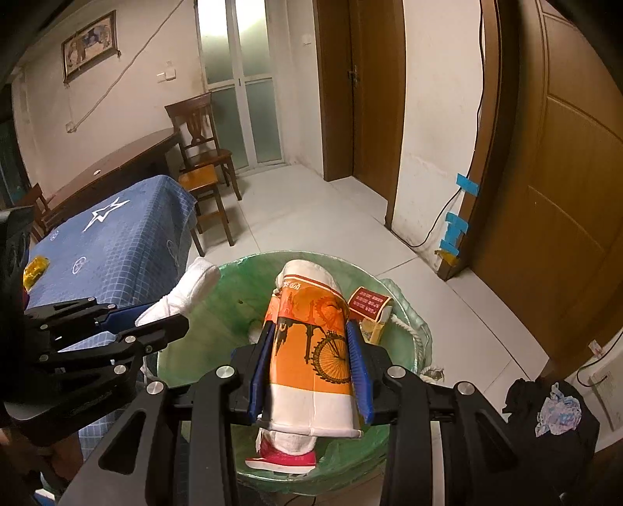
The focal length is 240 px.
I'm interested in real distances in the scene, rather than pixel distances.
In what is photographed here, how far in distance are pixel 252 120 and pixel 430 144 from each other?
5.953ft

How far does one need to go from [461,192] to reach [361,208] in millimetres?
895

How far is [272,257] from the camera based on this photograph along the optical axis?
0.277 meters

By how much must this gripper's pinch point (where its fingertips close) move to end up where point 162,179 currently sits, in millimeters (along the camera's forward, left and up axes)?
(403, 409, 269)

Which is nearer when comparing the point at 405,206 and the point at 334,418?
the point at 334,418

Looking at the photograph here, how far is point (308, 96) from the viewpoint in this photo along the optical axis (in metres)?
1.733

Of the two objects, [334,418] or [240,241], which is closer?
[334,418]

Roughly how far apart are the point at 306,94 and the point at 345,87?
39.7cm

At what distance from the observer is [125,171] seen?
2.740ft

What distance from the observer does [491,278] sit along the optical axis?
3.394ft

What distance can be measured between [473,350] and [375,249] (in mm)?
812

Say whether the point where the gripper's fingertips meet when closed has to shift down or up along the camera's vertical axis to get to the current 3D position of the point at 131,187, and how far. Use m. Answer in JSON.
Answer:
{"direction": "up", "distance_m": 0.263}

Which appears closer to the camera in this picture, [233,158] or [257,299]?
[257,299]

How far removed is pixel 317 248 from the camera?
4.722ft

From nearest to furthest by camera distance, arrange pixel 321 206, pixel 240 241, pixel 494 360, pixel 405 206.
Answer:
pixel 494 360 → pixel 405 206 → pixel 240 241 → pixel 321 206

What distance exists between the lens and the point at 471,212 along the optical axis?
85.9 cm

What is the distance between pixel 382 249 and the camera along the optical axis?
1.394 metres

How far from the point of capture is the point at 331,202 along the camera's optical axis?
71.01 inches

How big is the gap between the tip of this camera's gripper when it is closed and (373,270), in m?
1.203

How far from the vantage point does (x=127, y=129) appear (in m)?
1.394

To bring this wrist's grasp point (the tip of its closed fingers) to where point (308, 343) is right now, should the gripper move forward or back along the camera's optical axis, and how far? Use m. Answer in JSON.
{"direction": "back", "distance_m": 0.031}

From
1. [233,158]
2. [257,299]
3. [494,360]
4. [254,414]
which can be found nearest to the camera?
[254,414]

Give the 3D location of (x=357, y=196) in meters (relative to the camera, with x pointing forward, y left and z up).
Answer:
(1.844, -0.371, 0.545)

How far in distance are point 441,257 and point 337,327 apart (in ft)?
4.052

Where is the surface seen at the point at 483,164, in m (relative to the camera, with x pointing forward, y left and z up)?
(0.711, -0.686, 0.399)

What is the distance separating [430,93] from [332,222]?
105.0cm

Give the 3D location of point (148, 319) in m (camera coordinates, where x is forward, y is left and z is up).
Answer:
(0.149, 0.124, -0.042)
